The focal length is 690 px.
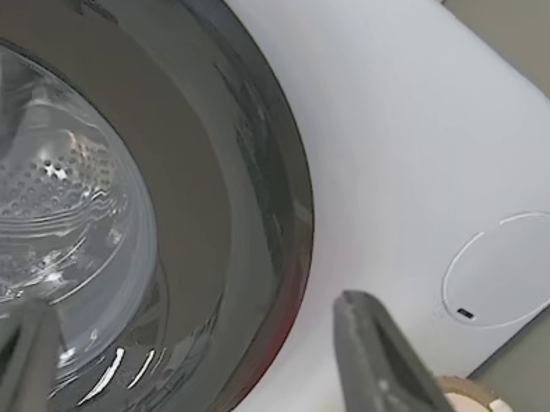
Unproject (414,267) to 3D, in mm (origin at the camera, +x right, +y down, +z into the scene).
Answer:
(105, 47, 536)

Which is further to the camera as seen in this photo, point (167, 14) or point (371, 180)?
point (371, 180)

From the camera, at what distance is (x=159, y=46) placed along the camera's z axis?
13.31 inches

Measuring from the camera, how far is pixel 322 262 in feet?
1.668

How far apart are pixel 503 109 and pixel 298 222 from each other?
0.156m

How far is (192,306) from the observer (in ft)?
1.476

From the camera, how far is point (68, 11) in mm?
318

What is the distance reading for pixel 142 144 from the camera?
36.6cm

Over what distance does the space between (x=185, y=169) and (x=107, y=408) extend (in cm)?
22.1

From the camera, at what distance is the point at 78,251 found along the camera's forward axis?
18.07 inches

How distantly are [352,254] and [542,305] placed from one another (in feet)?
0.614

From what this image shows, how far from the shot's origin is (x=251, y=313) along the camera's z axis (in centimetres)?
46.8

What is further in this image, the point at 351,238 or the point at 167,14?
the point at 351,238

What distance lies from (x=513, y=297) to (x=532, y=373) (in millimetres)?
66

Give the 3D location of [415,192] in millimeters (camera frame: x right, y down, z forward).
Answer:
(98, -9, 494)

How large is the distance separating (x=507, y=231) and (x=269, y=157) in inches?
8.89

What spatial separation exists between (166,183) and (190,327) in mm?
124

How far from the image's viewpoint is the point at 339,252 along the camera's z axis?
0.507 m

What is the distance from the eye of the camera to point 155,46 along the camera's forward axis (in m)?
0.337

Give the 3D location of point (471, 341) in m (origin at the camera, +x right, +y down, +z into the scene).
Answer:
(0.163, 0.114, 0.599)

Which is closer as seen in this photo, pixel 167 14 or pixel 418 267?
pixel 167 14
